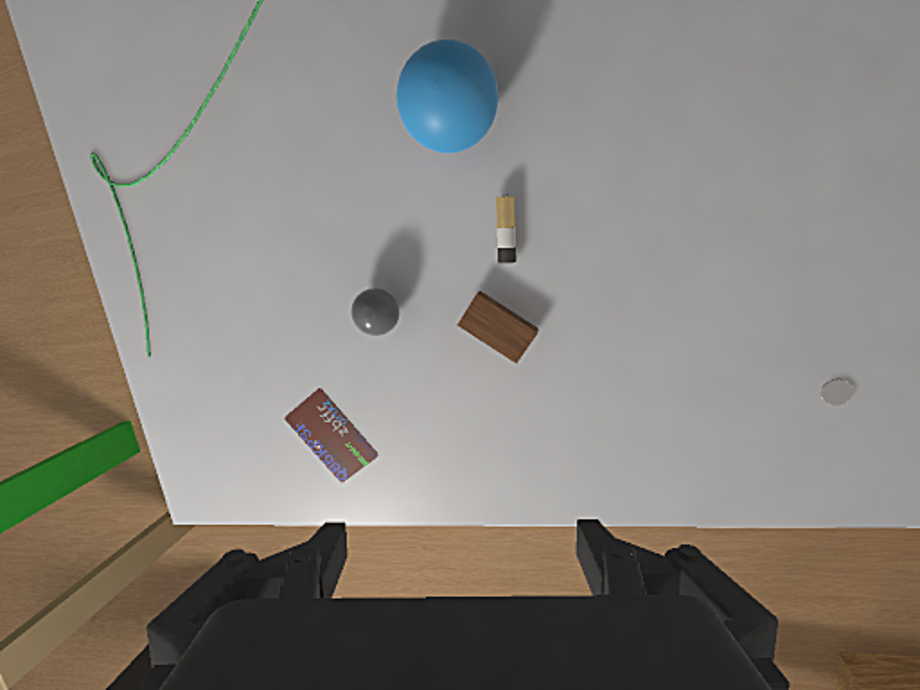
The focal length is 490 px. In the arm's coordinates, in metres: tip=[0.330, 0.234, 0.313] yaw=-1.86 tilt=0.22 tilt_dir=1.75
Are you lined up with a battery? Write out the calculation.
Battery: pixel (505, 229)
Where the gripper would land: (529, 311)
Gap right in the image ≈ -0.020 m
Gap up in the image ≈ 0.066 m
Image right, in the arm's axes = (cos(yaw), sin(yaw)) = (cos(-1.86), sin(-1.86)) = (-0.285, -0.958)
Image up, in the arm's axes = (-sin(yaw), cos(yaw)) = (0.958, -0.285)
Move = gap right × image right + gap up × image up = -0.020 × (-0.285, -0.958) + 0.066 × (0.958, -0.285) = (0.069, 0.000) m
Target = tip + move = (0.330, 0.234) + (0.069, 0.000) = (0.399, 0.234) m
Distance to move = √(0.069² + 0.000²) = 0.069 m
Lined up (within 0.02 m)? 0.069 ≥ 0.02, so no
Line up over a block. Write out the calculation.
Block: pixel (498, 327)
Where the gripper would land: (529, 311)
Gap right in the image ≈ -0.024 m
Gap up in the image ≈ -0.011 m
Image right, in the arm's axes = (cos(yaw), sin(yaw)) = (cos(-1.86), sin(-1.86)) = (-0.285, -0.958)
Image up, in the arm's axes = (-sin(yaw), cos(yaw)) = (0.958, -0.285)
Move = gap right × image right + gap up × image up = -0.024 × (-0.285, -0.958) + (-0.011) × (0.958, -0.285) = (-0.004, 0.026) m
Target = tip + move = (0.330, 0.234) + (-0.004, 0.026) = (0.326, 0.260) m
Distance to move = √((-0.004)² + 0.026²) = 0.026 m
Lined up already (within 0.02 m)? 0.026 ≥ 0.02, so no
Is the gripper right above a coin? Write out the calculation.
Coin: pixel (836, 392)
Where the gripper would land: (529, 311)
Gap right in the image ≈ 0.231 m
Gap up in the image ≈ -0.054 m
Image right, in the arm's axes = (cos(yaw), sin(yaw)) = (cos(-1.86), sin(-1.86)) = (-0.285, -0.958)
Image up, in the arm's axes = (-sin(yaw), cos(yaw)) = (0.958, -0.285)
Move = gap right × image right + gap up × image up = 0.231 × (-0.285, -0.958) + (-0.054) × (0.958, -0.285) = (-0.118, -0.206) m
Target = tip + move = (0.330, 0.234) + (-0.118, -0.206) = (0.212, 0.028) m
Distance to move = √((-0.118)² + (-0.206)²) = 0.237 m
Lined up (within 0.02 m)? 0.237 ≥ 0.02, so no
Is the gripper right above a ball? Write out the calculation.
Ball: pixel (374, 311)
Where the gripper would land: (529, 311)
Gap right in the image ≈ -0.120 m
Gap up in the image ≈ 0.004 m
Image right, in the arm's axes = (cos(yaw), sin(yaw)) = (cos(-1.86), sin(-1.86)) = (-0.285, -0.958)
Image up, in the arm's axes = (-sin(yaw), cos(yaw)) = (0.958, -0.285)
Move = gap right × image right + gap up × image up = -0.120 × (-0.285, -0.958) + 0.004 × (0.958, -0.285) = (0.038, 0.114) m
Target = tip + move = (0.330, 0.234) + (0.038, 0.114) = (0.368, 0.348) m
Distance to move = √(0.038² + 0.114²) = 0.120 m
Lined up (within 0.02 m)? 0.120 ≥ 0.02, so no
